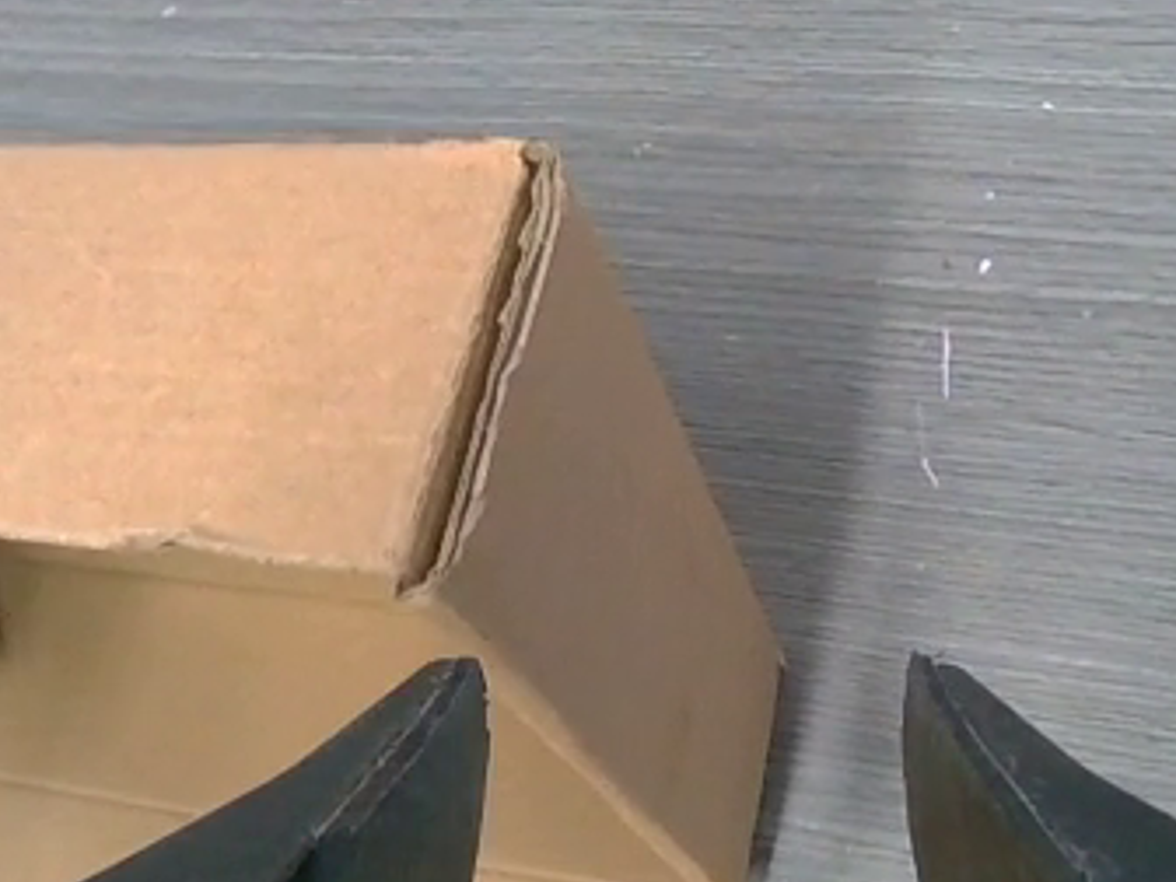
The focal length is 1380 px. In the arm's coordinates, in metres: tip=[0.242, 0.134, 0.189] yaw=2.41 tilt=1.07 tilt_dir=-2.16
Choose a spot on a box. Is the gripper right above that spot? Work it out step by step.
Box: pixel (47, 481)
Where the gripper would land: (892, 728)
Gap right in the picture ~ -0.076 m
Gap up in the picture ~ 0.025 m
Picture right, in the arm's axes = (cos(yaw), sin(yaw)) = (cos(2.41), sin(2.41)) = (-0.744, 0.668)
Picture up, in the arm's axes = (-sin(yaw), cos(yaw)) = (-0.668, -0.744)
Move = gap right * picture right + gap up * picture up = -0.076 * (-0.744, 0.668) + 0.025 * (-0.668, -0.744) = (0.040, -0.069) m
Target = tip + move = (0.242, 0.134) + (0.040, -0.069) = (0.282, 0.065) m
Distance to move = sqrt(0.040**2 + (-0.069)**2) = 0.080 m
Lined up (within 0.02 m)? 0.080 >= 0.02, so no
